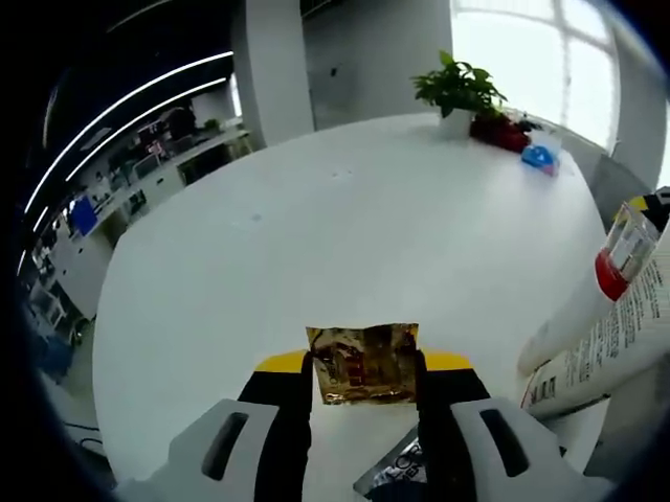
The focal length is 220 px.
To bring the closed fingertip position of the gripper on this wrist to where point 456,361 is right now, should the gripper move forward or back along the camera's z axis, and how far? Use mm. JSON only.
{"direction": "back", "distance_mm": 42}

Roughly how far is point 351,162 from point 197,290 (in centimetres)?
45.6

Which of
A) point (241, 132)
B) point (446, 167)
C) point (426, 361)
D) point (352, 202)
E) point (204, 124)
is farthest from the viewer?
point (204, 124)

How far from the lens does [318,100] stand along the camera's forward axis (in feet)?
8.298

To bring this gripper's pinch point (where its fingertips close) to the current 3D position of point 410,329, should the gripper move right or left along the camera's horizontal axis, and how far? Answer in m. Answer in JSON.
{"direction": "right", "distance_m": 0.031}

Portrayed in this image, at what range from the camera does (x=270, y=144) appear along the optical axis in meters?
2.189

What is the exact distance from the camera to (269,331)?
0.673 feet

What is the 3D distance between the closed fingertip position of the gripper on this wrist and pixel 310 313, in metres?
0.104

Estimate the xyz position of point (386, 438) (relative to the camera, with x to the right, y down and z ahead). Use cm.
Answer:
(2.3, 13.6, 12.6)

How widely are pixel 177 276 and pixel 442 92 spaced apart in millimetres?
991

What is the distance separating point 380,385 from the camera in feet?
0.343

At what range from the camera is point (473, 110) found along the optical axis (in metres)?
0.627

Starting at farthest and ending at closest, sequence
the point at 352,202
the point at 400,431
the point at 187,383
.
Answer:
the point at 352,202
the point at 187,383
the point at 400,431

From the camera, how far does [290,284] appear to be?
0.248 metres

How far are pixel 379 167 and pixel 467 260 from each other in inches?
12.97

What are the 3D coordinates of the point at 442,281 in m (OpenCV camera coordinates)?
(0.095, 0.026, 0.232)

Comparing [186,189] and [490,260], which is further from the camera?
[186,189]

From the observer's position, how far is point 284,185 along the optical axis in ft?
1.517

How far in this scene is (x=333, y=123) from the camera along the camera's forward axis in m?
2.690

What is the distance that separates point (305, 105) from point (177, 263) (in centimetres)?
267.9

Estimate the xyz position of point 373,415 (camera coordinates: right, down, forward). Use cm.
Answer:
(1.3, 12.3, 14.1)

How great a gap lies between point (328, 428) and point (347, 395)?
0.064 meters

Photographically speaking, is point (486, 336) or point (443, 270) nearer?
point (486, 336)

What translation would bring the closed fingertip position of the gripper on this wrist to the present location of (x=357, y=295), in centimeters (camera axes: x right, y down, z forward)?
(0.4, -1.1, 10.7)

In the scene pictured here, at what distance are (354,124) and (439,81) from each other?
0.503 meters

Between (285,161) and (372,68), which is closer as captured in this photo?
(285,161)

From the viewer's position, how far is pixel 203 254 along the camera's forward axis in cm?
30.9
